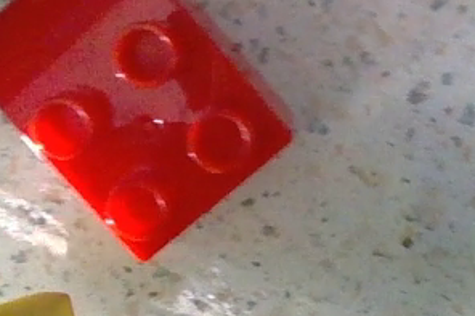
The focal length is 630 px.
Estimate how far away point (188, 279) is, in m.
0.118
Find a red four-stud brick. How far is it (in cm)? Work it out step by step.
Position in the image: (130, 108)
Opposite edges: (47, 160), (206, 21)
Size in pixels = sqrt((206 - 47)^2 + (160 - 21)^2) = 211 px
Physical size ≈ 3.1 cm
Depth = focal length * physical size / size in pixels = 630 * 3.1 / 211 = 9.3 cm
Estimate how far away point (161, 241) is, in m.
0.096
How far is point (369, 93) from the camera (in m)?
0.111
